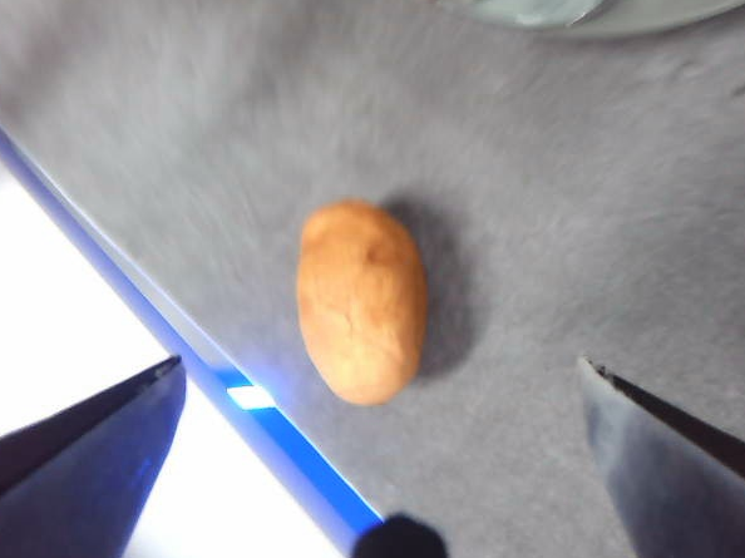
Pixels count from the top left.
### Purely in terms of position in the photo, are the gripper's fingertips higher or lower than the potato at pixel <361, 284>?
lower

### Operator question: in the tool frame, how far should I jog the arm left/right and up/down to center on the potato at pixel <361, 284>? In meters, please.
0.013 meters to the left, 0.023 meters down

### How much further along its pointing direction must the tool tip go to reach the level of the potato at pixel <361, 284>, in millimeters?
about 106 millimeters

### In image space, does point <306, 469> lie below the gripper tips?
yes

